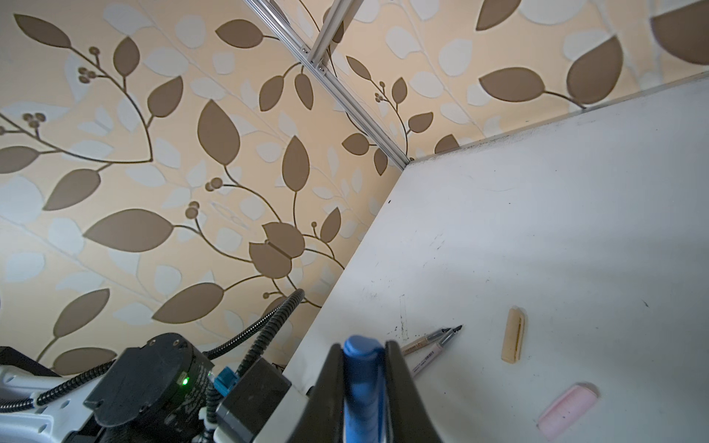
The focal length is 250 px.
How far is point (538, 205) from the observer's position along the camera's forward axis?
1.232 ft

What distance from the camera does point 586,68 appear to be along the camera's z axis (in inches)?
15.50

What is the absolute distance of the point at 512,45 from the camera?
428 millimetres

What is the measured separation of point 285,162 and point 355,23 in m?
0.374

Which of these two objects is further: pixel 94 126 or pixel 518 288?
pixel 94 126

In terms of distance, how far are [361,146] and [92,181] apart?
26.62 inches

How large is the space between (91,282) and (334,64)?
2.529 ft

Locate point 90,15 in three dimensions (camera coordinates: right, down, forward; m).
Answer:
(-0.594, -0.404, 0.539)

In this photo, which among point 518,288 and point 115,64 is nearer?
point 518,288

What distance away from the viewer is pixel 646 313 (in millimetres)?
226

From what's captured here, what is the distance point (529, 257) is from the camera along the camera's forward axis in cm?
33.9

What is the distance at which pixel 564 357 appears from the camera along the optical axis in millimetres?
251

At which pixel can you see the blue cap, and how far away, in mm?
(362, 367), 83 mm

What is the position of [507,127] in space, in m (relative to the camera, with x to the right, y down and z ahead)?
(0.321, -0.184, 0.556)

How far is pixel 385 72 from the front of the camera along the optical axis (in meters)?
0.635

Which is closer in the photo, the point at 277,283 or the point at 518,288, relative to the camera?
the point at 518,288

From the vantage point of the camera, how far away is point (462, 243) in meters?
0.445

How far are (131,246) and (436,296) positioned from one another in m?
0.681
